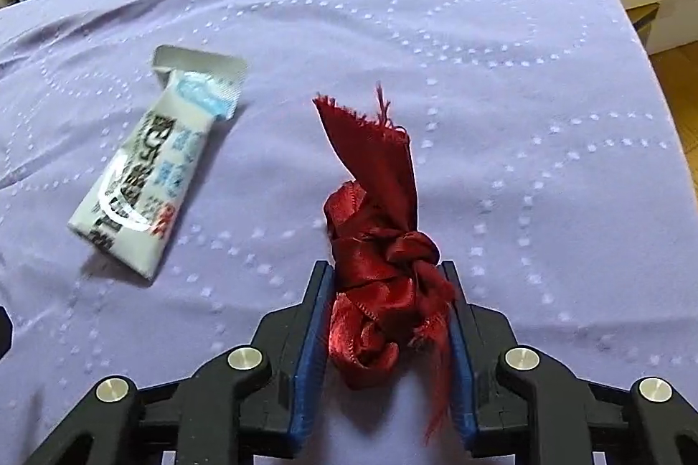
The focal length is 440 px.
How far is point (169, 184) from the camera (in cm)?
14.4
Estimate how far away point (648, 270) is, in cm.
11.9
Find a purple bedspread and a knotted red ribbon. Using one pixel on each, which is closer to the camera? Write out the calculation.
Purple bedspread: pixel (313, 49), depth ≈ 20.6 cm
Knotted red ribbon: pixel (385, 264), depth ≈ 11.1 cm
Compare the depths: 11.1 < 20.6
Answer: knotted red ribbon
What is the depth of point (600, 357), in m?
0.10
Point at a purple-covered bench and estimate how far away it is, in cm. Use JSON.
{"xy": [529, 106], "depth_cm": 16.8}
